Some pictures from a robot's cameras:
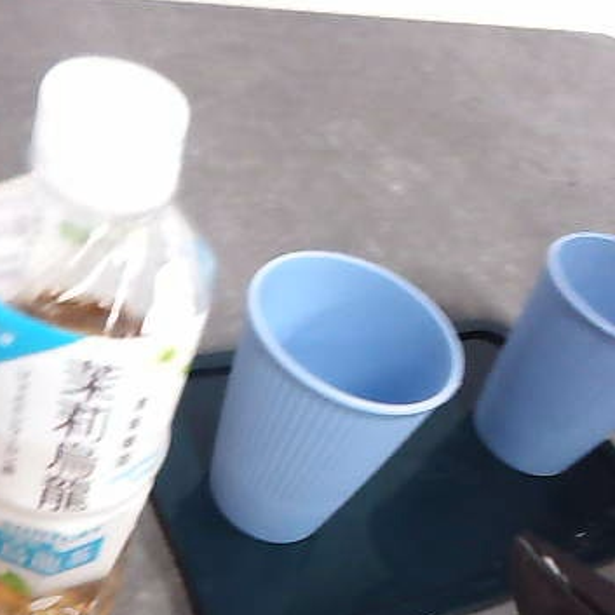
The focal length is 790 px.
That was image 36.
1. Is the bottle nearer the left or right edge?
left
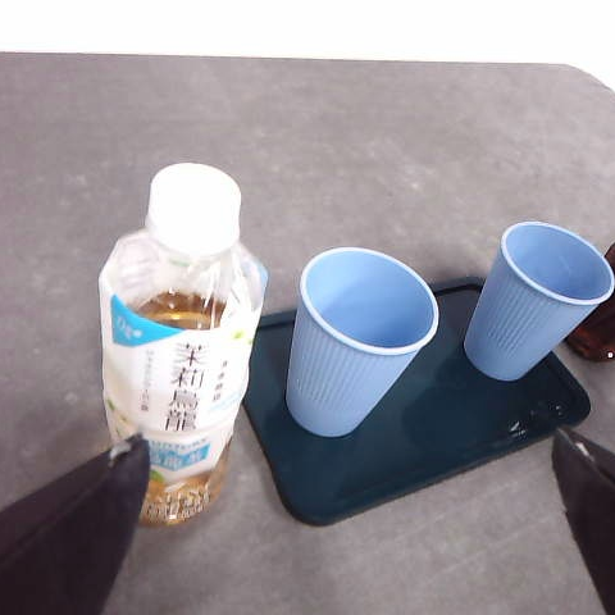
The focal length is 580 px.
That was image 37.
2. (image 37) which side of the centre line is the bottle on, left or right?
left
